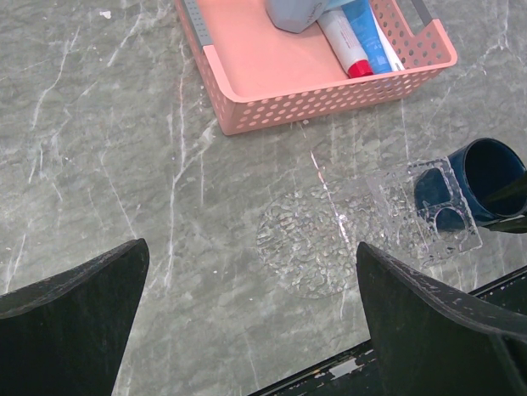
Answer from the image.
Should the TCP slide left or right to align with the tray at (272, 67)?
Answer:
right
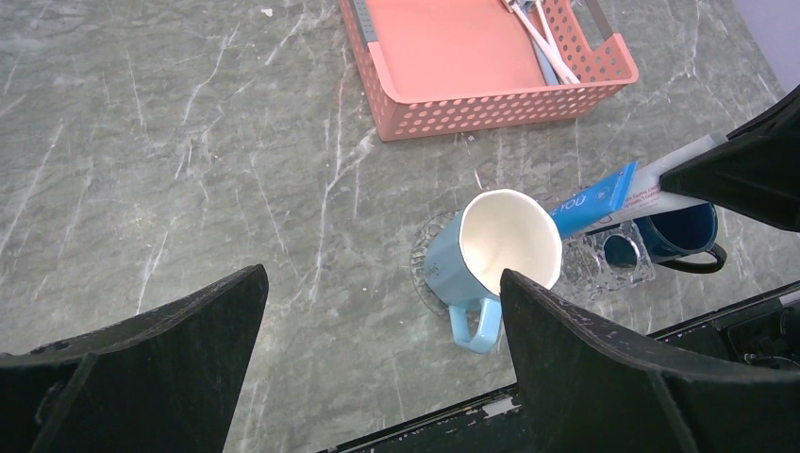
Should the TCP slide left or right to align with the blue toothpaste at (601, 198)?
Answer:
right
